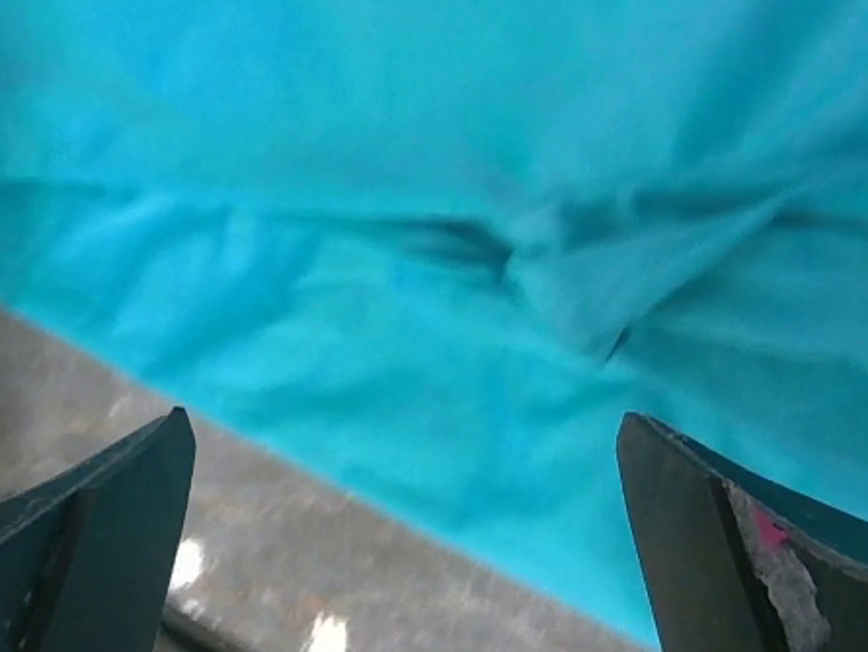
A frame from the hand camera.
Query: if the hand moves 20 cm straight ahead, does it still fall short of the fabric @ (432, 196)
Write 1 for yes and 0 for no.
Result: 0
